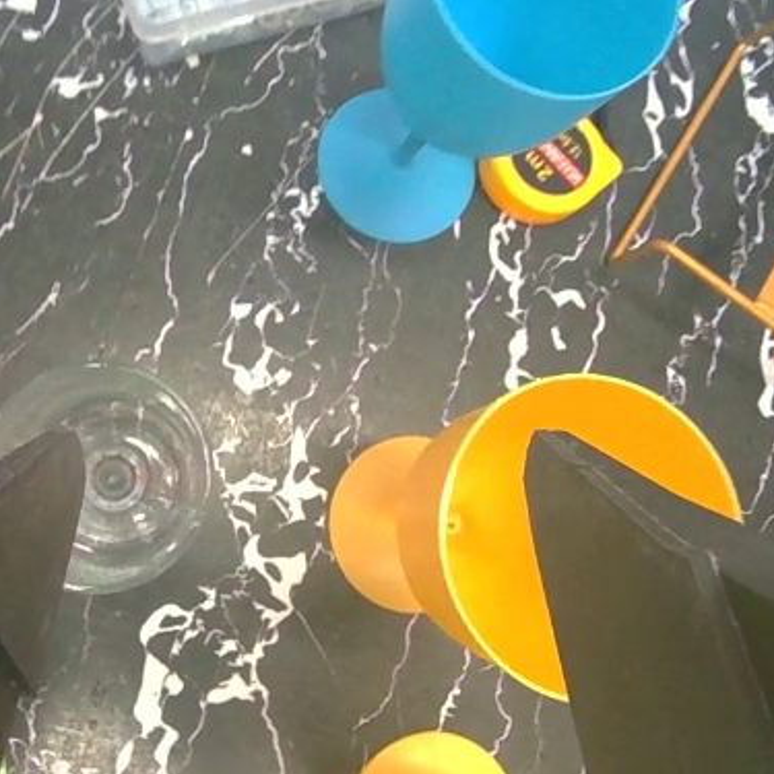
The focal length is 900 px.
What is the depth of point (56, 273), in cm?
38.1
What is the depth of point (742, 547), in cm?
9.1
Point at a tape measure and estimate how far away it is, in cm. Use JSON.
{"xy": [545, 182], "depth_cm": 40.5}
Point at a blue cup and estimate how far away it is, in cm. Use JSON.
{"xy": [533, 7], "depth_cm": 30.8}
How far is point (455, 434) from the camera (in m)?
0.24
